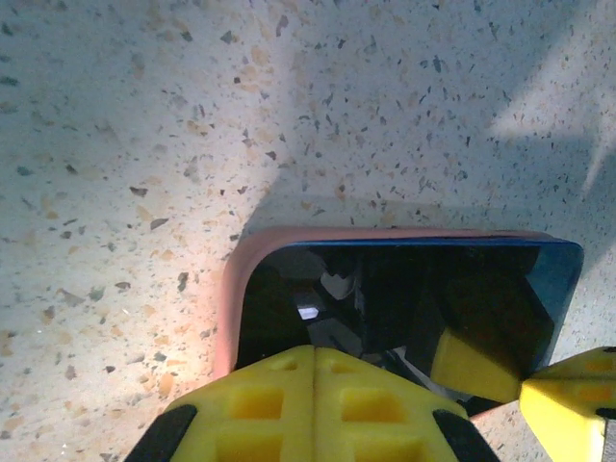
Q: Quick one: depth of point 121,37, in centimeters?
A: 6.9cm
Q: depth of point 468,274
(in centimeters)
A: 12.2cm
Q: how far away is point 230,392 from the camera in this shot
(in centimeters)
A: 6.8cm
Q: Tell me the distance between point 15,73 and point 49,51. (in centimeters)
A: 0.7cm
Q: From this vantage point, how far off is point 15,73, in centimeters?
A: 6.2cm
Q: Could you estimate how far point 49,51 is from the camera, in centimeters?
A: 6.4cm
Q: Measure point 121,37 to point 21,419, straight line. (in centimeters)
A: 7.5cm
